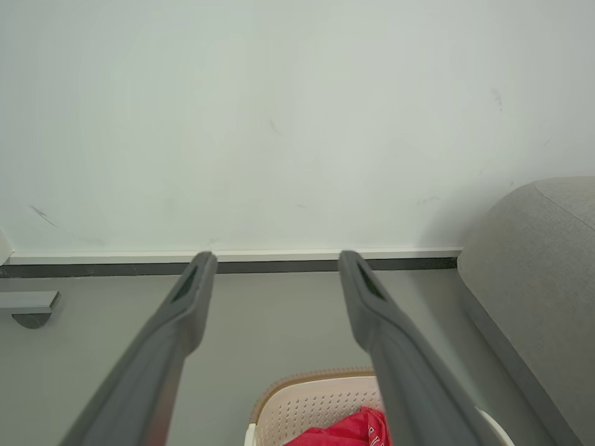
(1) how far away is the basket seen at 305,403 from the camera in this shot
(Unit: cm)
Solution: 41.2cm
(2) how far away is the point at 506,56 from the camera in this shot
(Unit: cm)
Solution: 55.4cm
(3) how far away is the clothing seen at 352,427 from the camera in this shot
(Unit: cm)
Solution: 41.2cm
